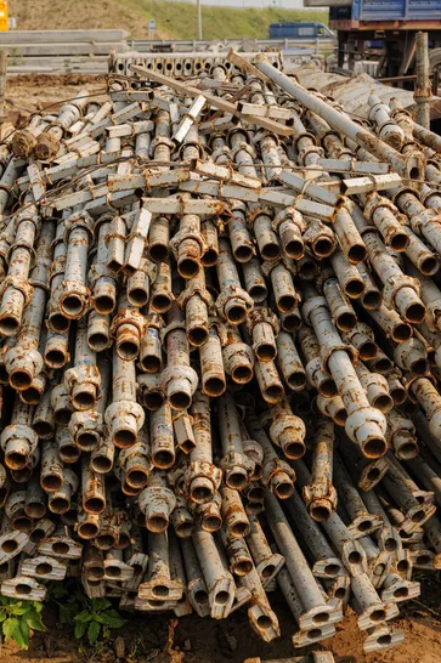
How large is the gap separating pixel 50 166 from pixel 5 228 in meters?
0.87

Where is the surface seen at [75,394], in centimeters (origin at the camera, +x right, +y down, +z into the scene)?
(-90, 39, 525)

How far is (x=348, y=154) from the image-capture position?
7398 millimetres

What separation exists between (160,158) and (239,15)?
77.9 meters

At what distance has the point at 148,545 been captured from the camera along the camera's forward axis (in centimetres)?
563

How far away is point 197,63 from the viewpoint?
11415 mm

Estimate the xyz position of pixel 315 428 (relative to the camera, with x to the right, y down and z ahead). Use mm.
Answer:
(669, 682, 5982)

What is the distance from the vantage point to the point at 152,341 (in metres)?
5.56

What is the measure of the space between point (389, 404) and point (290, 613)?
162 cm

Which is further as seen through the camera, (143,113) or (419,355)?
(143,113)

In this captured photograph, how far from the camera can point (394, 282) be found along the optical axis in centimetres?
553

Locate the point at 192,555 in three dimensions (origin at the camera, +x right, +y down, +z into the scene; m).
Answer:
(-0.18, 1.47, 5.57)

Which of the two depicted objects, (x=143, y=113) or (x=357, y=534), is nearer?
(x=357, y=534)

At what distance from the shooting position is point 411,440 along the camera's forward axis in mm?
5701

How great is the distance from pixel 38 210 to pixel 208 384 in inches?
96.9

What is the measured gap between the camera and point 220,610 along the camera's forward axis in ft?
17.2

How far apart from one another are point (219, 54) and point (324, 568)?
811cm

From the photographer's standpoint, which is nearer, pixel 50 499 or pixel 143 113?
pixel 50 499

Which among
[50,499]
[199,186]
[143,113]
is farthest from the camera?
[143,113]

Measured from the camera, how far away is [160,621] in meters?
5.82

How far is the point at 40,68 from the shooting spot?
93.4ft

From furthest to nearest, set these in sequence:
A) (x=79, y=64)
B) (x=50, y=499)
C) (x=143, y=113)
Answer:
(x=79, y=64), (x=143, y=113), (x=50, y=499)

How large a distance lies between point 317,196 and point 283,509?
7.46 feet
